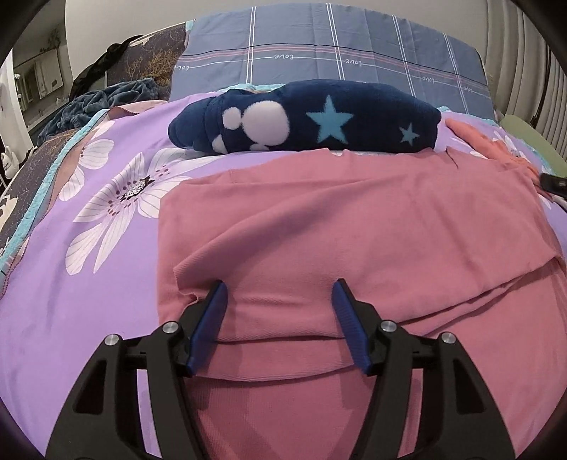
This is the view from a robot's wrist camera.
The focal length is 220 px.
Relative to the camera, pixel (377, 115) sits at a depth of 20.1 cm.
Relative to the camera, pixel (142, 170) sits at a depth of 27.2 cm.
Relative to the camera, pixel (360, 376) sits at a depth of 8.1 cm.
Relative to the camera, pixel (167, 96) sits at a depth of 67.0 cm.
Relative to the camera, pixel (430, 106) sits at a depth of 18.3 cm.
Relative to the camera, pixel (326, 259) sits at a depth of 11.9 cm.
